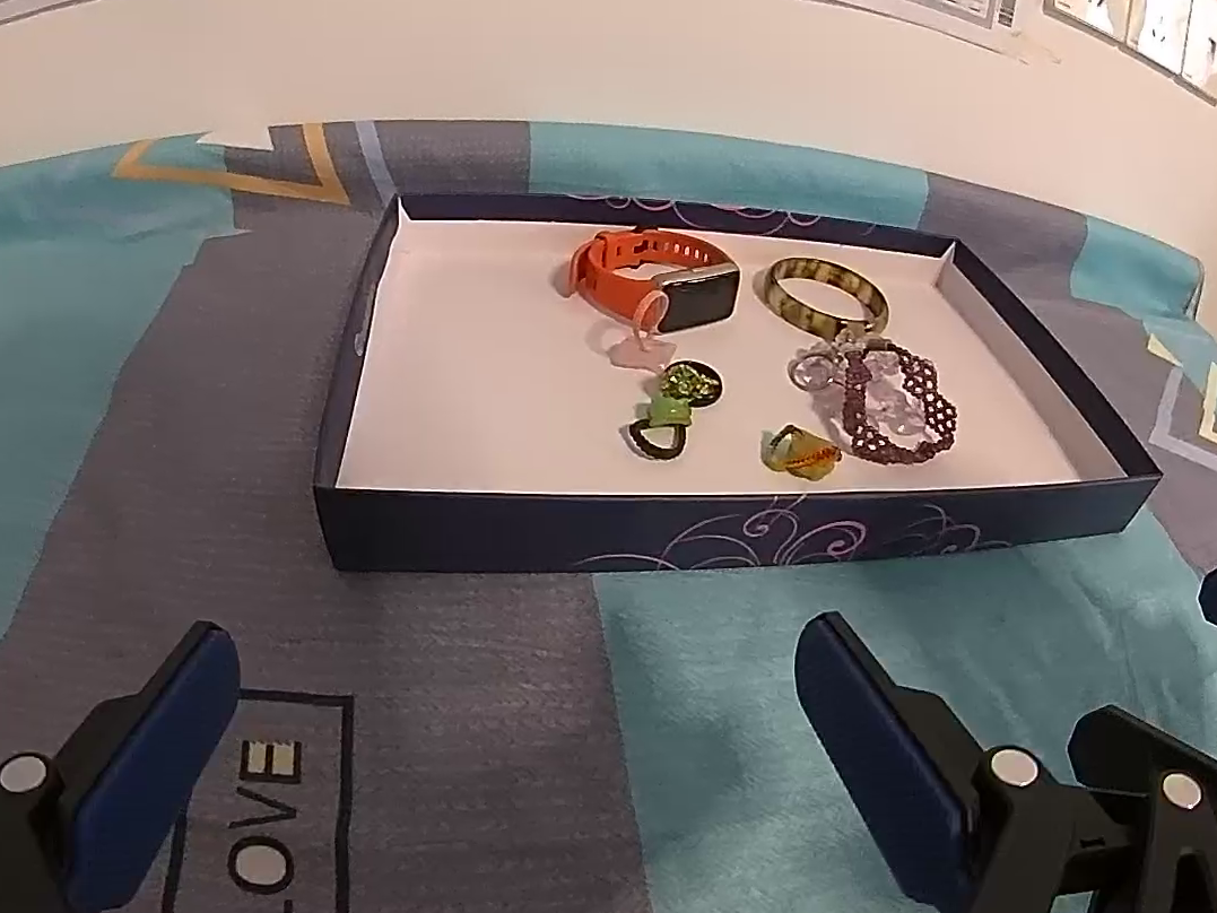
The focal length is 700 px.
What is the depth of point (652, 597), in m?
0.180
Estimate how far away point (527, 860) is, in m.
0.126
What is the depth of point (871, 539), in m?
0.181
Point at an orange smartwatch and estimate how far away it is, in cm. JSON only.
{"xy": [700, 294], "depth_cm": 26.7}
